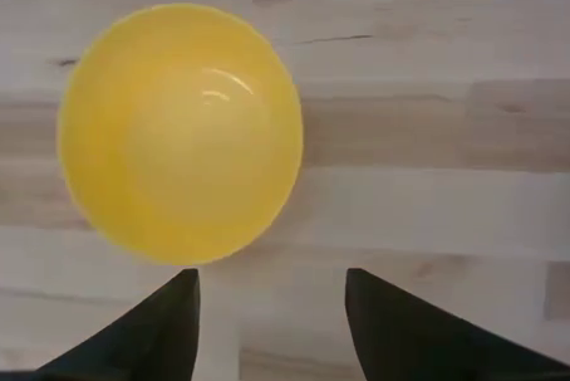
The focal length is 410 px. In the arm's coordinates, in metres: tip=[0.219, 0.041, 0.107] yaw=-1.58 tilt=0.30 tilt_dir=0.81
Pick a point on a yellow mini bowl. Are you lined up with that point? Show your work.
Yellow mini bowl: pixel (180, 132)
Where the gripper would land: (301, 211)
Error right in the image ~ -0.066 m
Error up in the image ~ 0.043 m
Image right, in the arm's axes = (cos(yaw), sin(yaw)) = (cos(-1.58), sin(-1.58)) = (-0.009, -1.000)
Image up, in the arm's axes = (-sin(yaw), cos(yaw)) = (1.000, -0.009)
Move = error right * image right + error up * image up = -0.066 * (-0.009, -1.000) + 0.043 * (1.000, -0.009) = (0.044, 0.066) m
Goal = tip + move = (0.219, 0.041) + (0.044, 0.066) = (0.263, 0.107) m
Distance to move = sqrt(0.044**2 + 0.066**2) = 0.079 m
Lined up (within 0.02 m)? 0.079 >= 0.02, so no
